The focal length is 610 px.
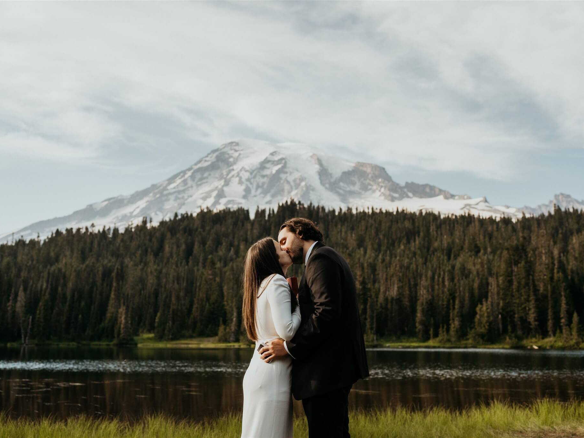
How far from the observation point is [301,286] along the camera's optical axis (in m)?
7.37

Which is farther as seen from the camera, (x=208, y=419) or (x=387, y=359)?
(x=387, y=359)

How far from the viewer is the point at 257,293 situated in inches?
279

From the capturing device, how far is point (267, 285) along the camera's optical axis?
695 cm

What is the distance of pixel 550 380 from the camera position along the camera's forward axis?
40.9m

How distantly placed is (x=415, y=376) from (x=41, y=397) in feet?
83.4

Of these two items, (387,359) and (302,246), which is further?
(387,359)

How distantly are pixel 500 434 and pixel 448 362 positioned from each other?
49.3 metres

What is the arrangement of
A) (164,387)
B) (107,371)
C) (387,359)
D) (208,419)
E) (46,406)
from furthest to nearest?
(387,359)
(107,371)
(164,387)
(46,406)
(208,419)

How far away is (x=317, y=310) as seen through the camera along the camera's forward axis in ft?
22.5

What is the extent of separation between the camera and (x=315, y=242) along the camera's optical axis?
7370 millimetres

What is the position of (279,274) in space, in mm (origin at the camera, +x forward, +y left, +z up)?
(7043, 140, -650)

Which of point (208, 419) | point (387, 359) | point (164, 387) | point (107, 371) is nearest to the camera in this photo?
point (208, 419)

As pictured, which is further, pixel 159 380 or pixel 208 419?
pixel 159 380

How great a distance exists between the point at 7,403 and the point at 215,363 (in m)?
32.4

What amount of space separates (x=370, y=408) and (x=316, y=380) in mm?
19489

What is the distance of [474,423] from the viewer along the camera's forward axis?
16402 millimetres

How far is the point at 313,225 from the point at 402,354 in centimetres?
7583

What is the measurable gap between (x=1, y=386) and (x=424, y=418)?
29.8 meters

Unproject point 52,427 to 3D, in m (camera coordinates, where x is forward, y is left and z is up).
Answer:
(15.57, 6.13, -5.35)

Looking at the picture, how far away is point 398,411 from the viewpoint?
18.6 m

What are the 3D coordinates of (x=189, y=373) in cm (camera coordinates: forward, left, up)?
(4862, 823, -1237)

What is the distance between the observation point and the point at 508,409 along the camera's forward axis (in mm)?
18551
